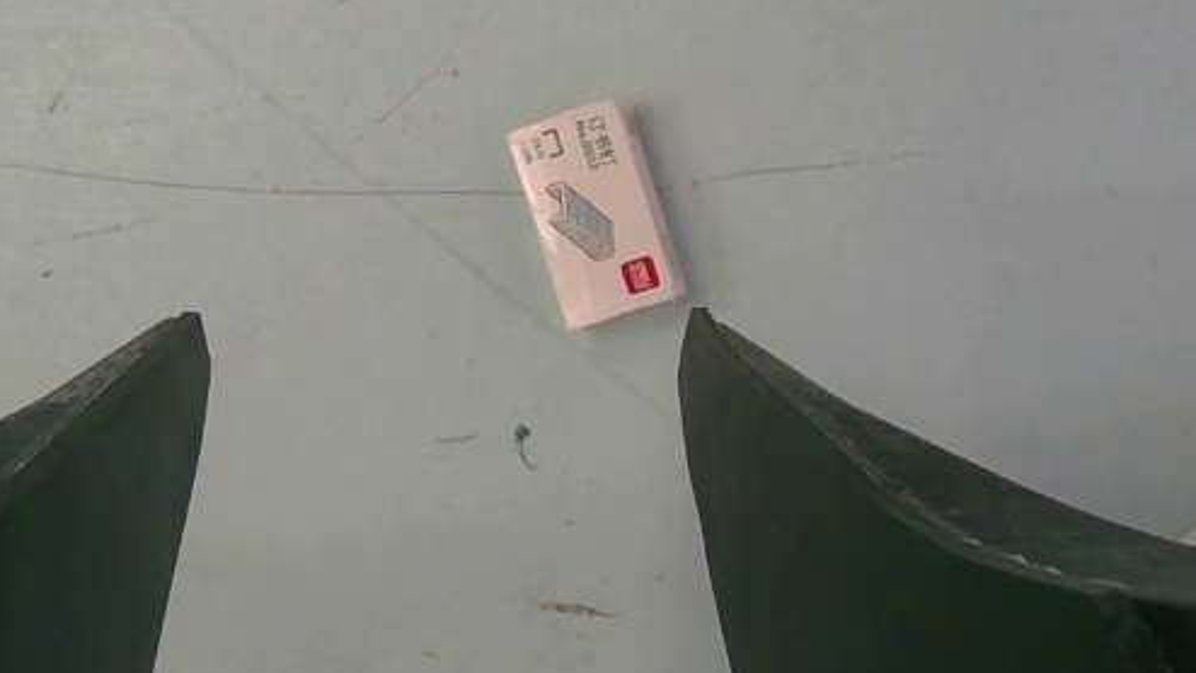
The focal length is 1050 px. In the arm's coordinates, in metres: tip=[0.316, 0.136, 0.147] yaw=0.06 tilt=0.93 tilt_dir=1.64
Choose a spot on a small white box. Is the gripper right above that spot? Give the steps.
Small white box: pixel (594, 216)
Going straight down, the gripper lands at: (447, 304)
Gap right in the image ≈ 0.037 m
Gap up in the image ≈ 0.023 m
Image right, in the arm's axes = (cos(yaw), sin(yaw)) = (cos(0.06), sin(0.06)) = (0.998, 0.060)
Image up, in the arm's axes = (-sin(yaw), cos(yaw)) = (-0.060, 0.998)
Move = gap right × image right + gap up × image up = 0.037 × (0.998, 0.060) + 0.023 × (-0.060, 0.998) = (0.036, 0.025) m
Goal = tip + move = (0.316, 0.136) + (0.036, 0.025) = (0.352, 0.161) m
Length of the move = √(0.036² + 0.025²) = 0.044 m
Lined up (within 0.02 m)? 0.044 ≥ 0.02, so no
